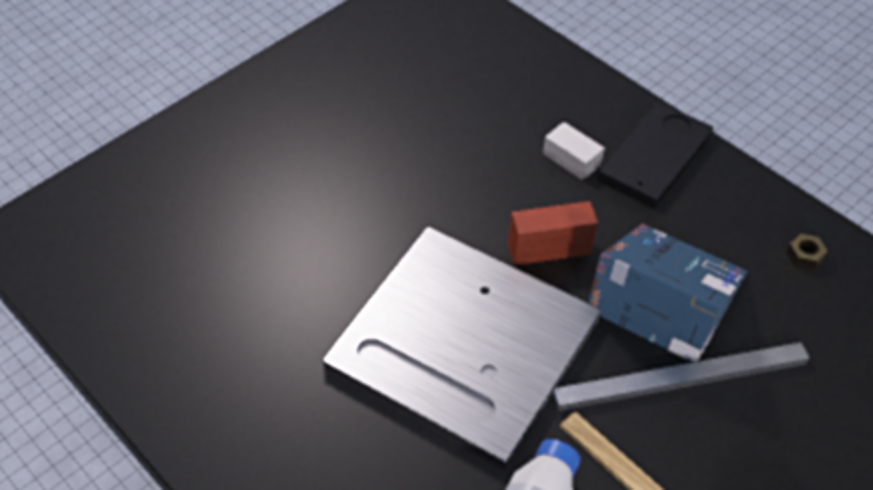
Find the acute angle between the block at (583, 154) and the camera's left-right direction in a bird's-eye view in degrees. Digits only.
43
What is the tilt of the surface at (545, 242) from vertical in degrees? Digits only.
0
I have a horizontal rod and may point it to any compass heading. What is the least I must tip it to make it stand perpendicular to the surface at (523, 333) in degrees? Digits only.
90
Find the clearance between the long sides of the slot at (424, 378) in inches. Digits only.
1
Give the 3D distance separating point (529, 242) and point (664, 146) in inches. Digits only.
7
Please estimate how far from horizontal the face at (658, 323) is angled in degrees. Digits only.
90
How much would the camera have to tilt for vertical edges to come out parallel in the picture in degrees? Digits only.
52
